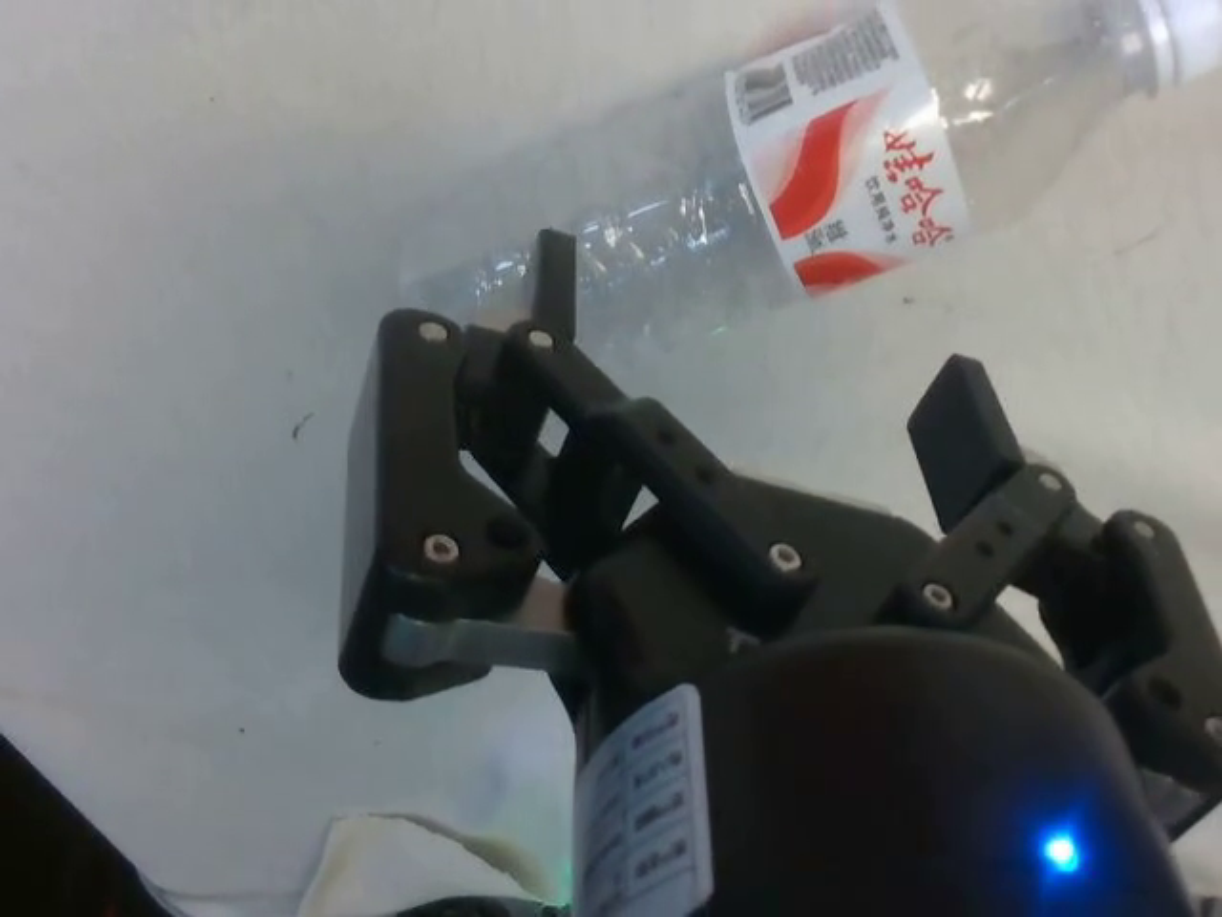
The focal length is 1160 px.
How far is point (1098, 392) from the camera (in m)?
0.425
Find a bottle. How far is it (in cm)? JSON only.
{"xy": [842, 170], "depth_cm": 29.4}
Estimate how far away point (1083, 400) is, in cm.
42.8
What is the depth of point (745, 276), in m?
0.319
